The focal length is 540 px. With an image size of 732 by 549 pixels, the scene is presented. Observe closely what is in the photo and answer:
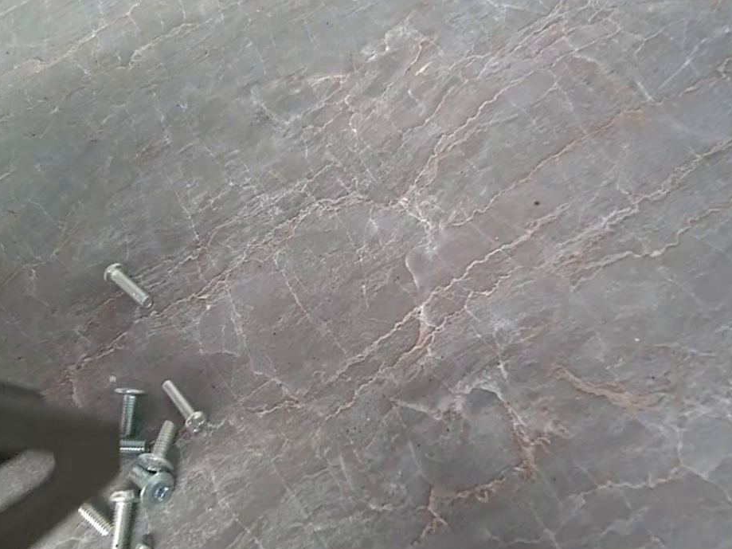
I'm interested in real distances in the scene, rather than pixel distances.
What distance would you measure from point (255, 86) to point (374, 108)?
65mm

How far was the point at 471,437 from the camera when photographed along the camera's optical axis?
163 millimetres

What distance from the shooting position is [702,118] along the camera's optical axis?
0.198 meters

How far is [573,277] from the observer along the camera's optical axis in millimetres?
180

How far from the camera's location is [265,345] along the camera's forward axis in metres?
0.194

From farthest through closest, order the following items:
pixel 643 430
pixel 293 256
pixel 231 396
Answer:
pixel 293 256
pixel 231 396
pixel 643 430

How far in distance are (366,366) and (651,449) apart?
87mm

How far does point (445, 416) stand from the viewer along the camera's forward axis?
167 millimetres

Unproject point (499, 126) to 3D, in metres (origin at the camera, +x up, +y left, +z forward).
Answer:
(0.053, -0.051, 0.217)

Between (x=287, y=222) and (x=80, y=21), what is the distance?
0.217 m

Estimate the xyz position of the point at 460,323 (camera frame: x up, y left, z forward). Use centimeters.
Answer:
(-1.6, -3.1, 18.1)

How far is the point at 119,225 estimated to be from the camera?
240 mm

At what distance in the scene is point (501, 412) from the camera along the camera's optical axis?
16.5cm

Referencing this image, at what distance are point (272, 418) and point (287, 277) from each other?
5.2cm

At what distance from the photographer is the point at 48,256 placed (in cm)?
24.1

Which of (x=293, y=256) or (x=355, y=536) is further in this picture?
(x=293, y=256)

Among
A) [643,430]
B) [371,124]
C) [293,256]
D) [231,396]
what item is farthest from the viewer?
[371,124]

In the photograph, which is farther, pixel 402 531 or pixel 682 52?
pixel 682 52

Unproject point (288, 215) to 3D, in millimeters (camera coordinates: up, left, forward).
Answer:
(22, 32, 220)

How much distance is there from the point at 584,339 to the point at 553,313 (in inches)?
0.48

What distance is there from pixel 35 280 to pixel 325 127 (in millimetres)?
146

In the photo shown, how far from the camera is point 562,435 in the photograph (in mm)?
158

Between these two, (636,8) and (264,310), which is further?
(636,8)
